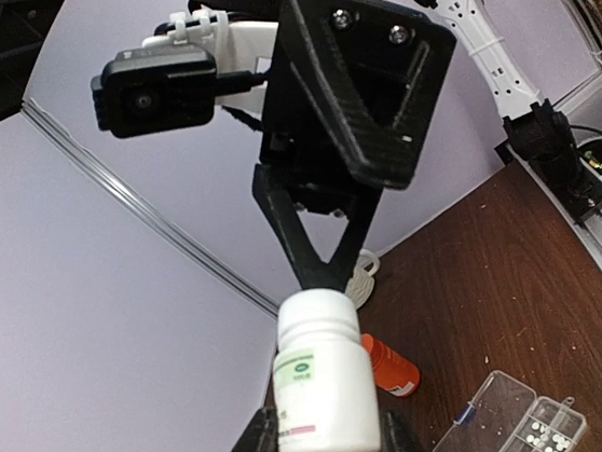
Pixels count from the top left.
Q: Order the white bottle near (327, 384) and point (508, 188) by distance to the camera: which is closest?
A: white bottle near (327, 384)
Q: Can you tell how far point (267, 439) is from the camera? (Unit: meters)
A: 0.076
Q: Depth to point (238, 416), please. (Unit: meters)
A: 0.723
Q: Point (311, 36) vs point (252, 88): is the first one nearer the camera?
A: yes
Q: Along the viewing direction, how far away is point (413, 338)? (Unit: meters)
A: 0.538
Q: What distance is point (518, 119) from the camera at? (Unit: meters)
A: 0.413
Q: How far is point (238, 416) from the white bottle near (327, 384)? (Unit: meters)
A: 0.759
